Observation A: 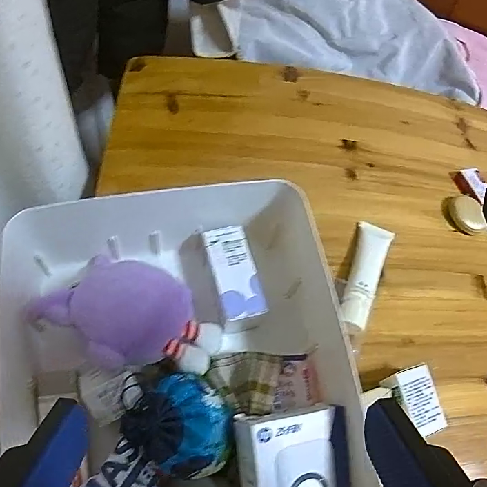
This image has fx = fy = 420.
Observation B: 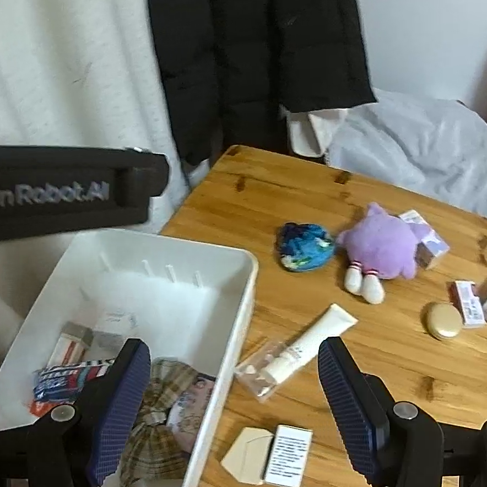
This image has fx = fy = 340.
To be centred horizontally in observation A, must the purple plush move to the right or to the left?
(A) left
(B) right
(B)
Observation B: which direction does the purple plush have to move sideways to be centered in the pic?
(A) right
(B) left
(B)
